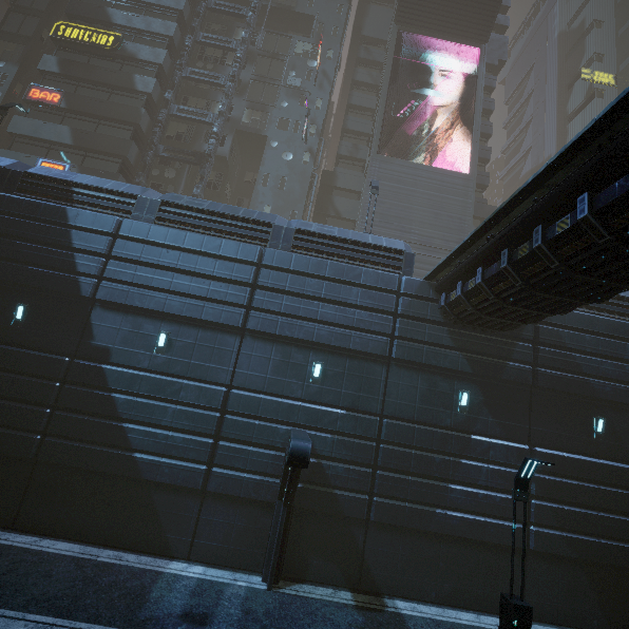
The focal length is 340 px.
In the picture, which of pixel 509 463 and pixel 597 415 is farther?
pixel 597 415

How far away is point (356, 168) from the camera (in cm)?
3277

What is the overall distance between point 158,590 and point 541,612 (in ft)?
43.0

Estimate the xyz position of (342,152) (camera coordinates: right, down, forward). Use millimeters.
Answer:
(2667, -15386, 32502)

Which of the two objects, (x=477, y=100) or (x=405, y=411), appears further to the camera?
(x=477, y=100)

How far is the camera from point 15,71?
28659 mm

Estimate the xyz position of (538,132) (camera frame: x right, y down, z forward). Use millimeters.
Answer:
(36218, -29332, 54990)

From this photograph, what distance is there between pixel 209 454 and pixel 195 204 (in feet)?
34.8

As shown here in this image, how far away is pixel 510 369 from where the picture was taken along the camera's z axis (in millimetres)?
13729

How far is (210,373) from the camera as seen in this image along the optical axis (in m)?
13.1

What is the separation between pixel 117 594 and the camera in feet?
29.8

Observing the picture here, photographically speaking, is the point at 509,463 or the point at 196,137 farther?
the point at 196,137

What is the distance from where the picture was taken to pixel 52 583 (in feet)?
29.8

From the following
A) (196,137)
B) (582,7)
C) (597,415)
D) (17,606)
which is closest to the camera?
(17,606)

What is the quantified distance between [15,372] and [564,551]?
21.3m

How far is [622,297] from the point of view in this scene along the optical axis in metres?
15.5

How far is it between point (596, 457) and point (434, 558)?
7893 mm

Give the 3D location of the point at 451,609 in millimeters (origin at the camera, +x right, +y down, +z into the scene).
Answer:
(4771, 10307, 11526)

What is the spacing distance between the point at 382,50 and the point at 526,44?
4970 cm

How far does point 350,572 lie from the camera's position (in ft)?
38.4

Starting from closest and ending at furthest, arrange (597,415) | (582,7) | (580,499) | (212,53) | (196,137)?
(580,499)
(597,415)
(196,137)
(212,53)
(582,7)

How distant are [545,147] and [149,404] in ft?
212

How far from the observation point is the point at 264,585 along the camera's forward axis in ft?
35.7
